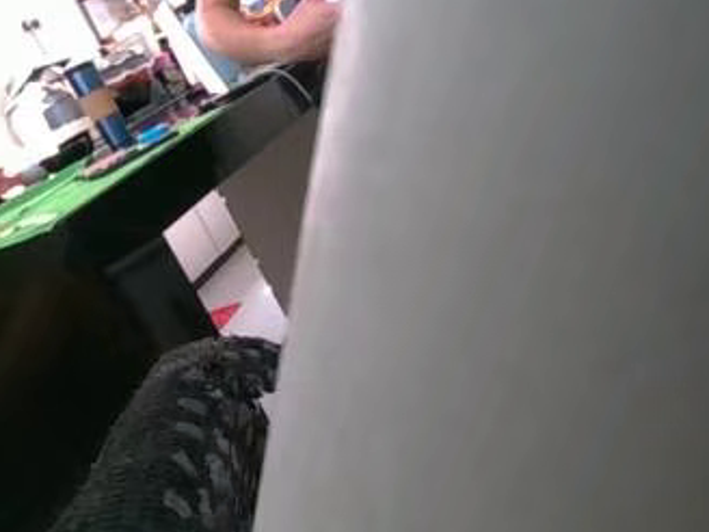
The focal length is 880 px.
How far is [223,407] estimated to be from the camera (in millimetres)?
79

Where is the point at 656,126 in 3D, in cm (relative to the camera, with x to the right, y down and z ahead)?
(1.5, -0.7, 4.3)

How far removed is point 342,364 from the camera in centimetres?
5.6

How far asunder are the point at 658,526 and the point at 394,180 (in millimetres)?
25

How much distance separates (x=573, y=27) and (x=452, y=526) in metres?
0.029

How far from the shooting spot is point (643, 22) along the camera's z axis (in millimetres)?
44

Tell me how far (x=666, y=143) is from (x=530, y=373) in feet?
0.046

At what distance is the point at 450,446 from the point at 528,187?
1.6 cm

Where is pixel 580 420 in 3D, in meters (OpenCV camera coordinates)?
(0.012, 0.008, 0.047)

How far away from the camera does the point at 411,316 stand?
0.052 metres

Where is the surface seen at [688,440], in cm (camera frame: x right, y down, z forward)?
(1.8, 0.9, 4.6)

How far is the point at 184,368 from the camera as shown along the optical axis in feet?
0.276

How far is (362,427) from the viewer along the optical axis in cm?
5.3

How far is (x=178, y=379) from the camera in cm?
8.2

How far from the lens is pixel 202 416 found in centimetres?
7.6

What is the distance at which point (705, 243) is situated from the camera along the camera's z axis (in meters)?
0.043
